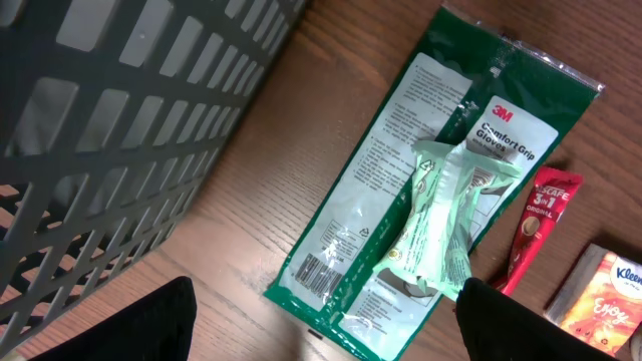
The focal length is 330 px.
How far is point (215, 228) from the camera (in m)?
0.320
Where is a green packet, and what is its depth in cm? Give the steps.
Location: (426, 260)
Edges: (408, 284), (470, 152)
Span in pixels = sqrt((470 - 408)^2 + (284 - 152)^2) = 146 px
Real span ≈ 11.6 cm
Depth = focal length * real span / span in pixels = 330 * 11.6 / 146 = 26.2 cm
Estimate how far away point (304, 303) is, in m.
0.303
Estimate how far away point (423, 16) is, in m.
0.274
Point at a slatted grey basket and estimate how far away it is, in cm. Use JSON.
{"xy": [132, 73], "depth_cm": 11.5}
